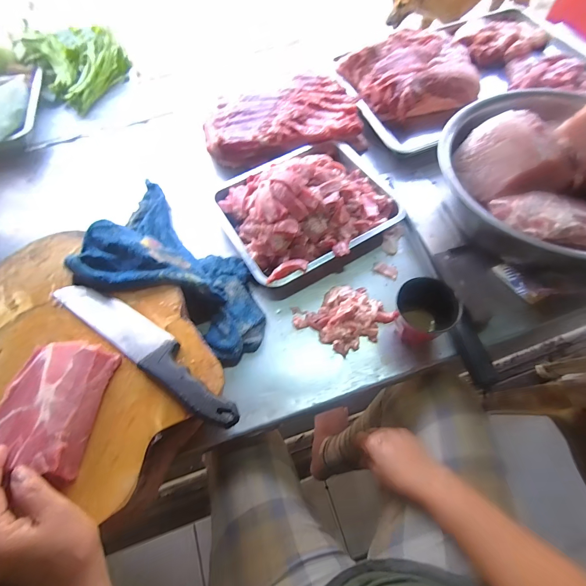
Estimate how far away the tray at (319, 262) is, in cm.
59.5
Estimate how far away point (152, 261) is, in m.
0.476
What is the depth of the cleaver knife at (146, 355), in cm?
41.4
